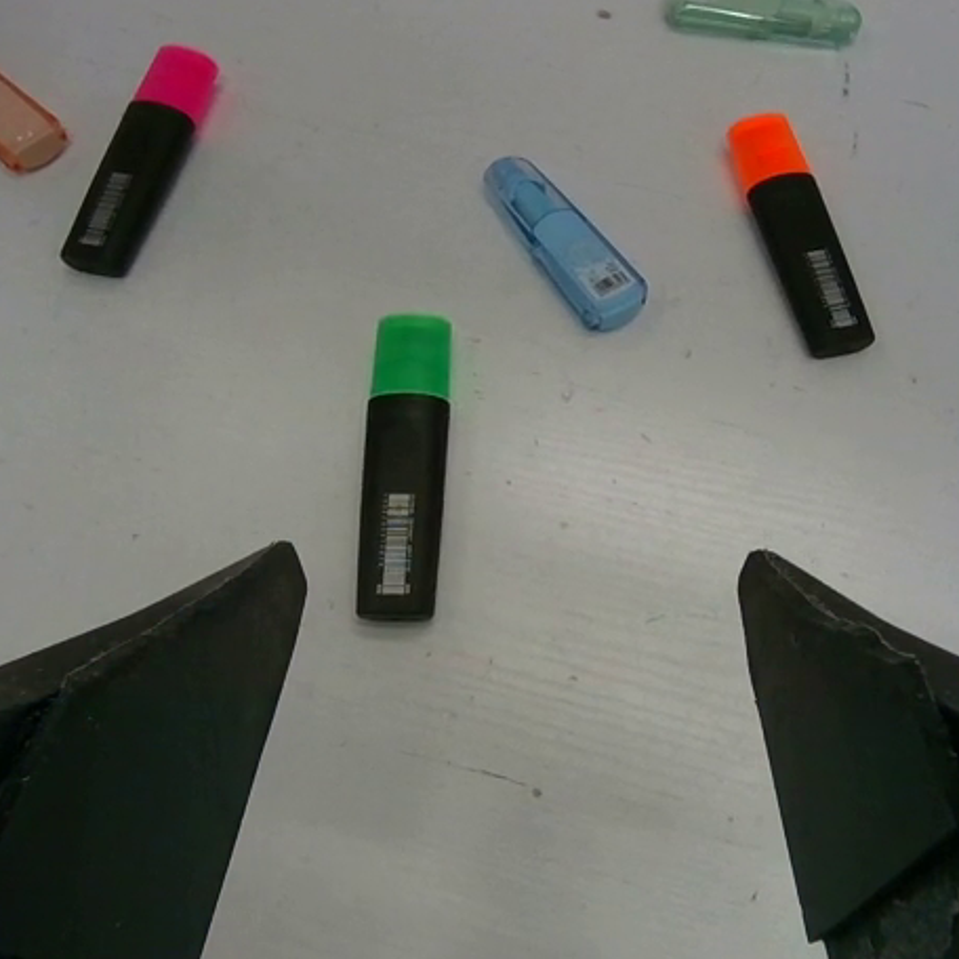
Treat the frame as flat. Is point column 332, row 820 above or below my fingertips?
below
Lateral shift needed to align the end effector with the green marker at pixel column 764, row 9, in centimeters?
right by 9.6 cm
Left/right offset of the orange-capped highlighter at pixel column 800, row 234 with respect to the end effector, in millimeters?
right by 96 mm
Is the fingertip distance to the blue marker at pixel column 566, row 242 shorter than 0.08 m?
no
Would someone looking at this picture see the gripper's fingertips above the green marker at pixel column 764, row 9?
no
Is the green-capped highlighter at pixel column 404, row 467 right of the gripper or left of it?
left
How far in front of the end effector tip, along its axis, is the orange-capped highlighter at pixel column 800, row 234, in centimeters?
18.1 cm
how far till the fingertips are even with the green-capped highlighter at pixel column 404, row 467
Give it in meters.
0.087 m
